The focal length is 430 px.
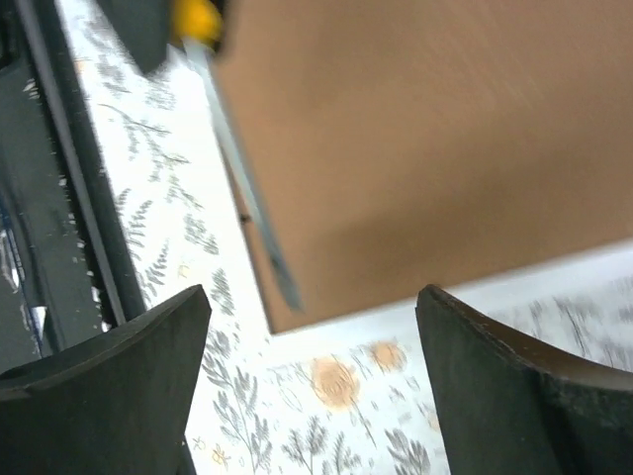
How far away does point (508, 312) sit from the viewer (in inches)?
9.61

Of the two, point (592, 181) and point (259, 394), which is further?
point (259, 394)

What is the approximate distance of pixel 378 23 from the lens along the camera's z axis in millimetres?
242

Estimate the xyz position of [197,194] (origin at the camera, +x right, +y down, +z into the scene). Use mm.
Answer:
(-81, -29, 292)

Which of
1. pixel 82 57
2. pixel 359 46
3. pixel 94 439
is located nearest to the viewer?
pixel 94 439

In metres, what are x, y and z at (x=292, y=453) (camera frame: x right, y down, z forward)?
(-0.016, 0.140, 0.275)

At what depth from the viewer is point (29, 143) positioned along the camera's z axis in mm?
324

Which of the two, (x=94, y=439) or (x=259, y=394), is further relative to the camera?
(x=259, y=394)

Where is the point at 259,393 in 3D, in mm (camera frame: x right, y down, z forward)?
(-38, 103, 280)

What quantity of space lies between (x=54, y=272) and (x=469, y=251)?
29.4 cm

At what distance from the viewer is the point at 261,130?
0.847ft

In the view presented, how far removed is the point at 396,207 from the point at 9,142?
0.302 metres

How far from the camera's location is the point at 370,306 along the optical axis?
241 millimetres

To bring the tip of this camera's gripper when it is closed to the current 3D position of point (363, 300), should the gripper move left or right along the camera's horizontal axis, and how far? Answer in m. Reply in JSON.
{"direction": "right", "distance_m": 0.028}

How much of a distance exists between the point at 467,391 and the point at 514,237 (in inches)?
5.74

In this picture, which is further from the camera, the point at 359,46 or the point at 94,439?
the point at 359,46

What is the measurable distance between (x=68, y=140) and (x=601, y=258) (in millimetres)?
356

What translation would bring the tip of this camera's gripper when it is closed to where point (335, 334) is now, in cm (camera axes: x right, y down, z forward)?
(1.3, 3.5, 9.3)

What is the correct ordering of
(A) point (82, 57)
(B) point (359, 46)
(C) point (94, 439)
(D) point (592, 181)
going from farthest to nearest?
(A) point (82, 57) > (B) point (359, 46) > (D) point (592, 181) > (C) point (94, 439)

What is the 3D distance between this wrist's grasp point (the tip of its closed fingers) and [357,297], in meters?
0.098

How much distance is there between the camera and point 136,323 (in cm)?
10.6

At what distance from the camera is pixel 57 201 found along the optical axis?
31.9 cm

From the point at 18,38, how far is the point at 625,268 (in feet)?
1.428

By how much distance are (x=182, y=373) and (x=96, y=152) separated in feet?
0.823

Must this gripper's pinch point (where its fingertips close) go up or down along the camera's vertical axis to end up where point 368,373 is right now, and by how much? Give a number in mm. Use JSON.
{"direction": "down", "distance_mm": 64}

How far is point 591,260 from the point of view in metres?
0.213

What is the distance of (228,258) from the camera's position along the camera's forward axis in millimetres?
259
